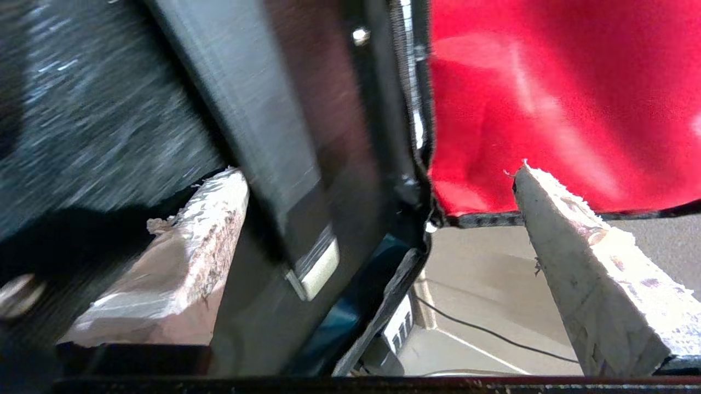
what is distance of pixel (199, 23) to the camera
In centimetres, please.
I'd say 10.3 cm.
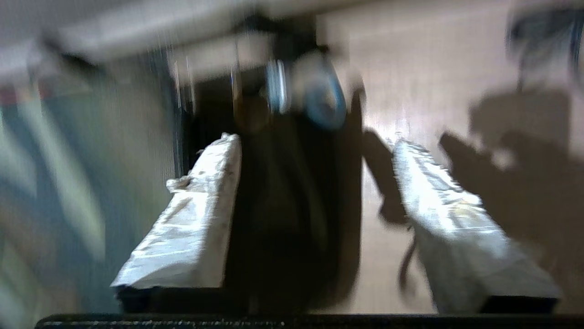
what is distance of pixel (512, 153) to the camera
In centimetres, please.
I'd say 23.0 cm.
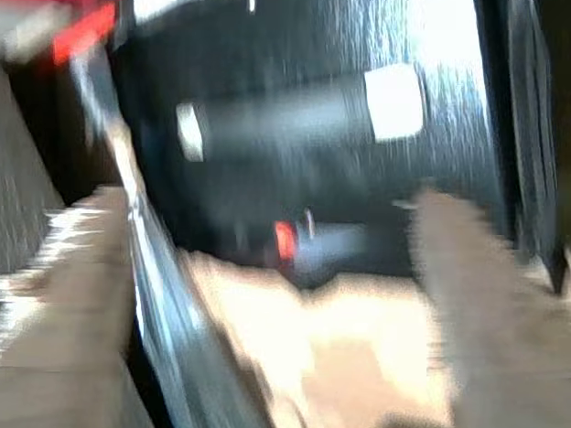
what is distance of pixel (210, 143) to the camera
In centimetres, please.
I'd say 44.0 cm.
